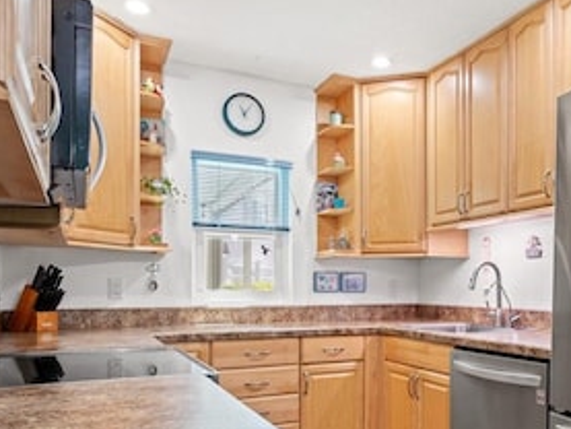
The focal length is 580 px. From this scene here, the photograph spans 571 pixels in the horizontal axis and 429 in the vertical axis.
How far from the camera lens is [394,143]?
3.59 metres

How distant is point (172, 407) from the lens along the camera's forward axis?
3.63 feet

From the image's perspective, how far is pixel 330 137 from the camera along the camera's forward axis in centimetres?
395

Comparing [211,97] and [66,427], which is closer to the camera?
[66,427]

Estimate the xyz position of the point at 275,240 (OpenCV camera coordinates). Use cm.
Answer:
(-4, 17, 379)

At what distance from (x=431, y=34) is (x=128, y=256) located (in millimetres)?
2043

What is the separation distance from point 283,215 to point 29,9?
289 centimetres

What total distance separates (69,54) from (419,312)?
305 centimetres

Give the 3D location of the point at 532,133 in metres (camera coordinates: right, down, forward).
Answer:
(1.13, -0.38, 2.56)

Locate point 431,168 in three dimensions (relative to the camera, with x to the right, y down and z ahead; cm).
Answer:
(87, -27, 341)

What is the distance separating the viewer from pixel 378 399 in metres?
3.16

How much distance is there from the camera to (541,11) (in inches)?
101

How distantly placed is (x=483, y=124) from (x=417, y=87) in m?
0.72

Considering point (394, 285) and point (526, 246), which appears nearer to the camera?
point (526, 246)

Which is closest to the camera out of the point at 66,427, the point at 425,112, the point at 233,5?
the point at 66,427

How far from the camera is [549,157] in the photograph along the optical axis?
2438mm

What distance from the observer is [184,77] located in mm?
3713

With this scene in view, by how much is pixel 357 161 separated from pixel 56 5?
2.45m

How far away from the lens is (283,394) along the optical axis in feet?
9.91

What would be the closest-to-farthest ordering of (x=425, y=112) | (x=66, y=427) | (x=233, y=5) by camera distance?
(x=66, y=427), (x=233, y=5), (x=425, y=112)

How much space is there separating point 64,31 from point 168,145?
7.45ft

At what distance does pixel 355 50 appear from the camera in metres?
3.30
